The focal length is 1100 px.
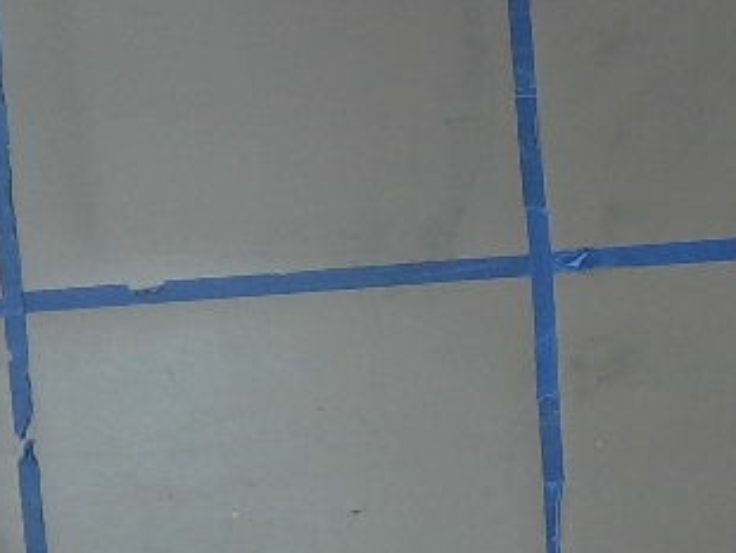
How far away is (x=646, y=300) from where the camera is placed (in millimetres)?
492

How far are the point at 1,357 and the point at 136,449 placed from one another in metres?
0.076

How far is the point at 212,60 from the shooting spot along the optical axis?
51.3cm

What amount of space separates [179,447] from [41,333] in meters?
0.082

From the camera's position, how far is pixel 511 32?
1.621 feet

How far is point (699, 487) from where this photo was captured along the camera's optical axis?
0.493 meters

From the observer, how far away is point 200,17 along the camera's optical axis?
51.3cm

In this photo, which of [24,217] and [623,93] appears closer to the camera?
[623,93]

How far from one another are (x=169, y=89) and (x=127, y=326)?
11.1 centimetres

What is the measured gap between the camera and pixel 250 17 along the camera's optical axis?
51.0cm

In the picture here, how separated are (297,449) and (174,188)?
0.435 ft

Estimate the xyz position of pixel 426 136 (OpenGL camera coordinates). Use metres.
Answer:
(0.027, 0.064, -0.502)

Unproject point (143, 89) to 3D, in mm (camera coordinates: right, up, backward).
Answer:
(-101, 86, -518)

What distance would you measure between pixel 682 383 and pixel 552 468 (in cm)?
7.2

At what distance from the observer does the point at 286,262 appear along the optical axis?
0.514m

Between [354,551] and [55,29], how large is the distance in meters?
0.276

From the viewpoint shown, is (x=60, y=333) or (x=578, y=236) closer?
(x=578, y=236)

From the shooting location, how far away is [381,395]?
511mm

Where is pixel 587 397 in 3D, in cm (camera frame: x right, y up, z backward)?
(10.0, -5.6, -49.8)

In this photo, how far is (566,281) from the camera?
49.7 cm
